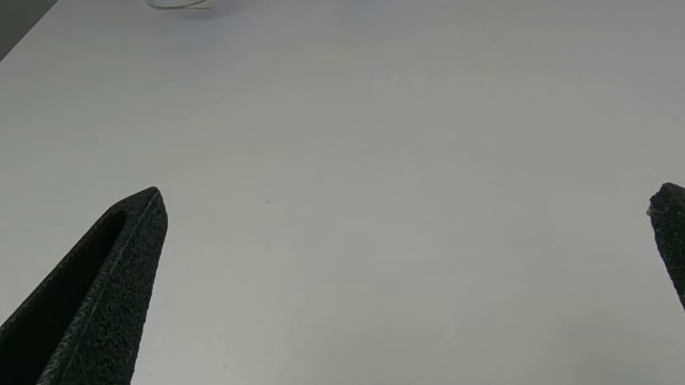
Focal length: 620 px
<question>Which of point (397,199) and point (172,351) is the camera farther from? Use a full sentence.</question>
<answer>Of point (397,199) and point (172,351), the more remote from the camera is point (397,199).</answer>
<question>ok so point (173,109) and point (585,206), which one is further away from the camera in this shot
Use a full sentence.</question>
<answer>Of the pair point (173,109) and point (585,206), the one farther out is point (173,109).</answer>
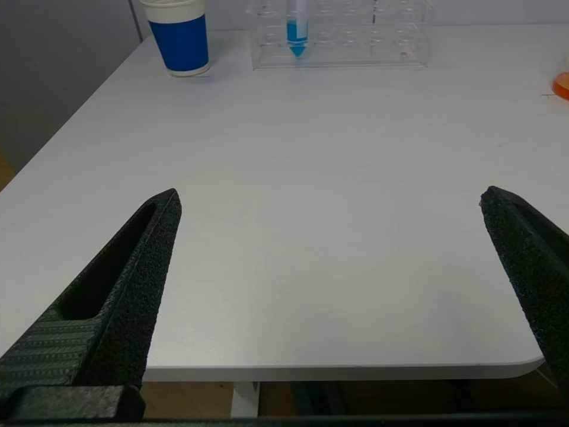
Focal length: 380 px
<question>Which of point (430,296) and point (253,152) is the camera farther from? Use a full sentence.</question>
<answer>Of point (430,296) and point (253,152), the more remote from the camera is point (253,152).</answer>
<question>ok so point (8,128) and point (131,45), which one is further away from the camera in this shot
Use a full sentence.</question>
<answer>Of the pair point (8,128) and point (131,45), the one farther out is point (8,128).</answer>
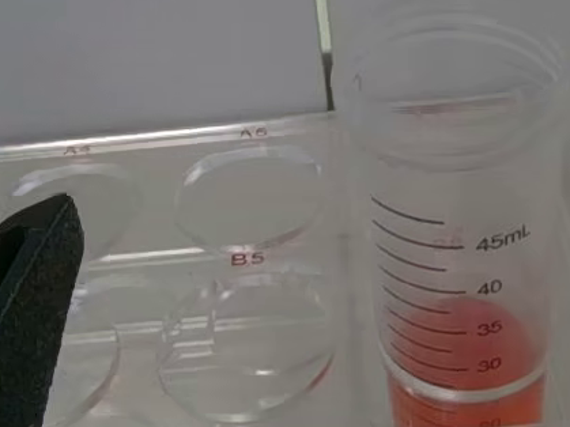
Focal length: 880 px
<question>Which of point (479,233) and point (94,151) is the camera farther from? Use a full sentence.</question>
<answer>Of point (479,233) and point (94,151), the more remote from the camera is point (94,151).</answer>
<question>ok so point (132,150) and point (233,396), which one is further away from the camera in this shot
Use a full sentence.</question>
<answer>Of the pair point (132,150) and point (233,396), the one farther out is point (132,150).</answer>
